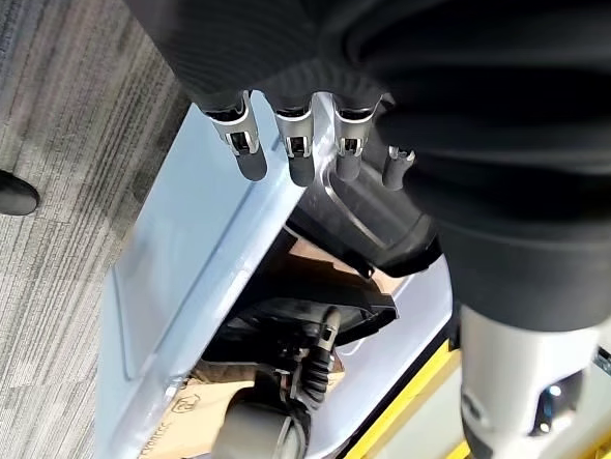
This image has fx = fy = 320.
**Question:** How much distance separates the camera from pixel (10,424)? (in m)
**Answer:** 0.742 meters

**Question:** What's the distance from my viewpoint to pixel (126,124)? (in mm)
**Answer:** 547 millimeters

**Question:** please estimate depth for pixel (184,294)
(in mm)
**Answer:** 232 millimeters

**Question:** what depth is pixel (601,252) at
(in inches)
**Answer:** 1.8 inches

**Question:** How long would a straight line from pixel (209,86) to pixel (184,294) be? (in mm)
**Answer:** 176 millimeters

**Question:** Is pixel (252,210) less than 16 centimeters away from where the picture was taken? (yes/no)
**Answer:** no

